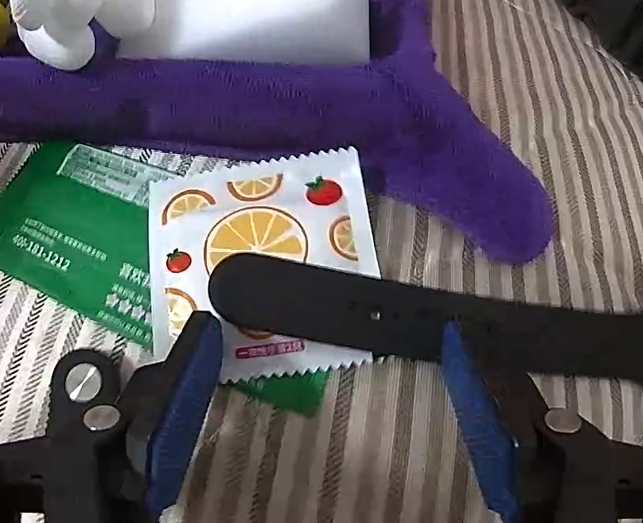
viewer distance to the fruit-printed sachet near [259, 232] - 139mm
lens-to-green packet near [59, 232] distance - 142mm
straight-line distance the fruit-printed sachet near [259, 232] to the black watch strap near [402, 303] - 45mm
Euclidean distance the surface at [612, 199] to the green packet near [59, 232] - 196mm
